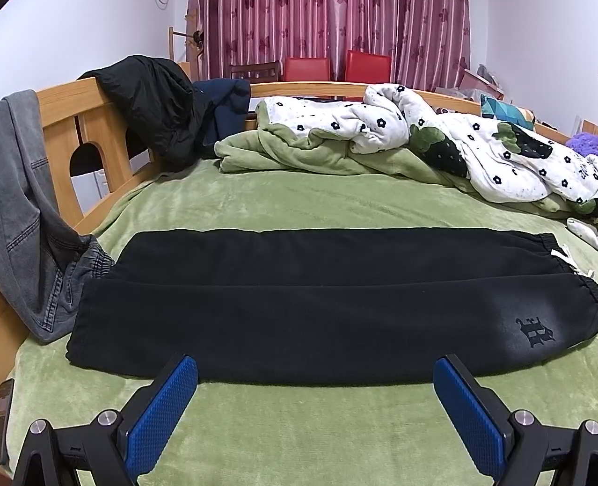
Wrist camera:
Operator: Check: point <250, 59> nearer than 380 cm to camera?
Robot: Yes.
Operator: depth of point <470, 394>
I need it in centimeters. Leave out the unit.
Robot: 7.2
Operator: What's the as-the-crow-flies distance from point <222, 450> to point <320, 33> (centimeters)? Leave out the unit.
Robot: 254.0
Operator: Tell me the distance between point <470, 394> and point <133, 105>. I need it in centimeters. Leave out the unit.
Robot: 86.2
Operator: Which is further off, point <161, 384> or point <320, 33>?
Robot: point <320, 33>
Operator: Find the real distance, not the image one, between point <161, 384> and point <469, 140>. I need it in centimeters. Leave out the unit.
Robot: 93.7
